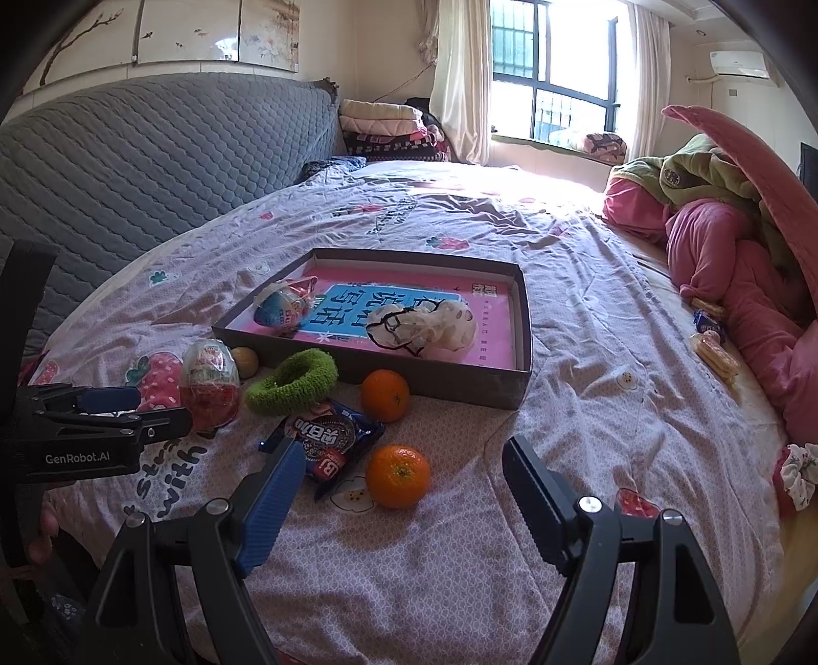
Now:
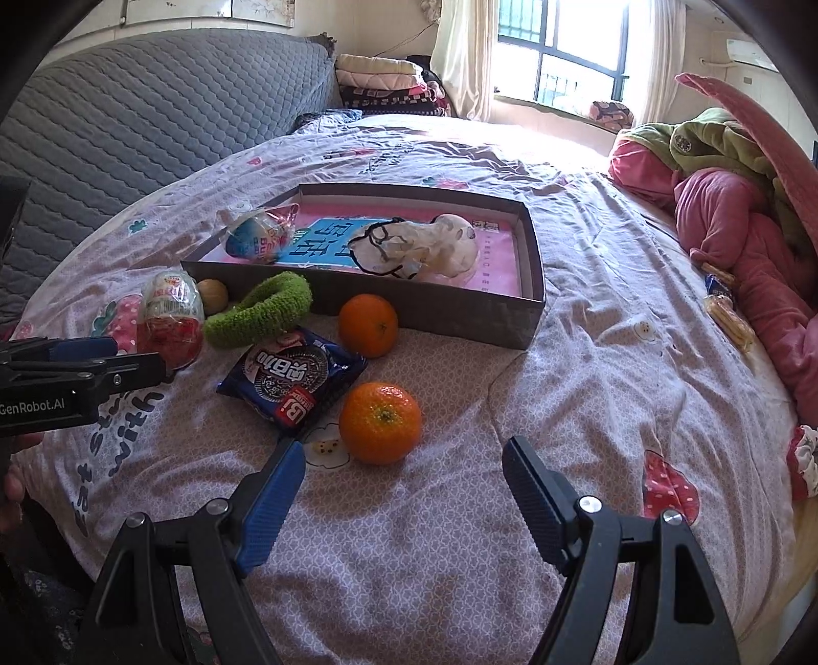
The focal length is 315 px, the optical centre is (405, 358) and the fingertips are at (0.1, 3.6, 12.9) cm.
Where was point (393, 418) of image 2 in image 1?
[408, 473]
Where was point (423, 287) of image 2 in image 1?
[430, 364]
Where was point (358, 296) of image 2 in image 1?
[376, 372]
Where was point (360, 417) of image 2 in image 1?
[382, 473]
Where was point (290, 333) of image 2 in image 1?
[321, 404]
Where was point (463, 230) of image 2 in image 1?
[462, 312]
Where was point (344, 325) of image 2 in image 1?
[366, 397]
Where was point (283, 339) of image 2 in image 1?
[316, 409]
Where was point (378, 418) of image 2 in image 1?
[397, 474]
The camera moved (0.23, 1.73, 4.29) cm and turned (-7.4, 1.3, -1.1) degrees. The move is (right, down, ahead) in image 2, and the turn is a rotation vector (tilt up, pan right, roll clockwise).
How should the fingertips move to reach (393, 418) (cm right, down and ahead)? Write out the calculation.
Match in image 1: (408, 473)
Lens distortion: too large to triangulate
Depth by eye: about 14.0 cm
Right of the camera = (x - centre x) * depth / focal length = (393 - 405) * 14.0 / 315 = -0.5 cm
Down from the camera = (y - centre y) * depth / focal length = (418 - 358) * 14.0 / 315 = 2.7 cm
Offset = (right, down, depth) - fingertips = (-0.5, 2.7, 14.0) - (0.1, 3.6, 12.9) = (-0.6, -0.9, 1.1) cm
Between the fingers? maybe
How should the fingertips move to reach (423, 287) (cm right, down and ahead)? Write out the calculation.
Match in image 1: (430, 364)
Lens distortion: small
With the camera's turn undone = (430, 364) rotated by (7.4, -1.3, 1.1) degrees = (423, 324)
Shift in y = 324 - 287 = 37 px
Pixels from centre = 324 - 358 = -34 px
Depth = (focal length * move down - pixels from centre * move ahead) / shift = (315 * 1.73 - (-34) * 4.29) / 37 = (544.95 - (-145.86)) / 37 = 690.81 / 37 = 18.7 cm
Right of the camera = (x - centre x) * depth / focal length = (423 - 405) * 18.7 / 315 = 1.1 cm
Down from the camera = (y - centre y) * depth / focal length = (287 - 358) * 18.7 / 315 = -4.2 cm
Offset = (right, down, depth) - fingertips = (1.1, -4.2, 18.7) - (0.1, 3.6, 12.9) = (1.0, -7.8, 5.8) cm
Between the fingers? no
